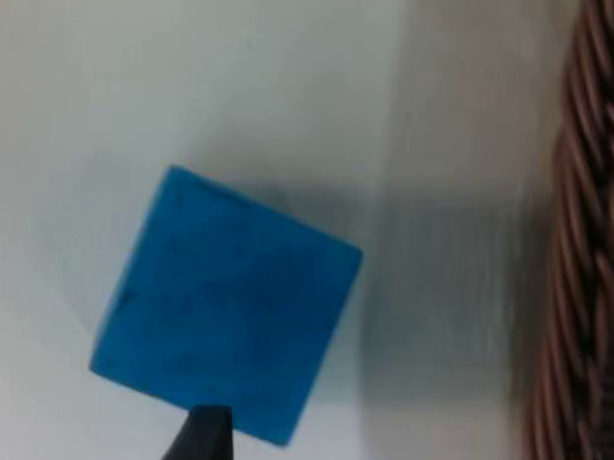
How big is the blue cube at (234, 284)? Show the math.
Physical size ~ 4.9 cm
Edges: (186, 409), (265, 207)
Size in the image = sqrt((265 - 186)**2 + (409 - 207)**2) = 217 px
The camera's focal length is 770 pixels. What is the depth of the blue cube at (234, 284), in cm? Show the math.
Depth = focal length * physical size / size in the image = 770 * 4.9 / 217 = 17.4 cm
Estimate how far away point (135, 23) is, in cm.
21.7
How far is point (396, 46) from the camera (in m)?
0.231
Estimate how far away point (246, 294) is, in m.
0.174
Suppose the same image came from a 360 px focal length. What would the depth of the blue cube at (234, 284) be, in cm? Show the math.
Depth = focal length * physical size / size in the image = 360 * 4.9 / 217 = 8.1 cm
